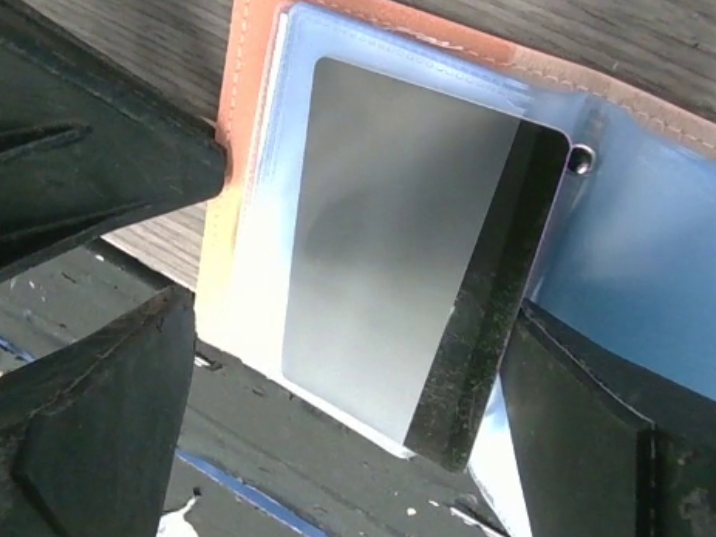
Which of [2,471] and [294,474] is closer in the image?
[2,471]

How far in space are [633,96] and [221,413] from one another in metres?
0.154

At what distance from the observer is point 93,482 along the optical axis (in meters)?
0.096

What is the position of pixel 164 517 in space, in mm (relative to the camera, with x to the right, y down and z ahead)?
(-71, 91, 250)

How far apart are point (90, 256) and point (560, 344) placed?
0.150 meters

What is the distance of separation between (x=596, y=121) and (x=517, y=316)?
41mm

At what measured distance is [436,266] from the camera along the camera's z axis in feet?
0.457

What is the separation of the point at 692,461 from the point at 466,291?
2.92 inches

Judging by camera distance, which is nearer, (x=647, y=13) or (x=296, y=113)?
(x=647, y=13)

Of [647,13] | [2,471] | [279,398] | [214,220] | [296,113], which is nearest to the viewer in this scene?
[2,471]

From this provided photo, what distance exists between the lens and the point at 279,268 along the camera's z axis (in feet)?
0.530

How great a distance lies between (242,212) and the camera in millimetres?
161

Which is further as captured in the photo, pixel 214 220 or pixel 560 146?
pixel 214 220

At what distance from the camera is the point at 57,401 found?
0.285 ft

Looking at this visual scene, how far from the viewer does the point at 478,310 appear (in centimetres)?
13.8

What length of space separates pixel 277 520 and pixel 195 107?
0.139m

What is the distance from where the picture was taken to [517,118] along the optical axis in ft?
0.402

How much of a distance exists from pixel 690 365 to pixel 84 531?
4.29 inches

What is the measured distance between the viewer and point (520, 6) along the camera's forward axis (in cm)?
12.3

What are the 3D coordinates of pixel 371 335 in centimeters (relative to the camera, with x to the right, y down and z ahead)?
(0.3, 1.5, 15.4)

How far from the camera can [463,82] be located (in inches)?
4.96

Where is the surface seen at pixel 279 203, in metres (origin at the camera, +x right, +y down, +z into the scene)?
(-0.018, -0.015, 0.154)

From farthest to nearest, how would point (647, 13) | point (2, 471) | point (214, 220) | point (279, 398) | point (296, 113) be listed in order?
point (279, 398) > point (214, 220) > point (296, 113) > point (647, 13) > point (2, 471)
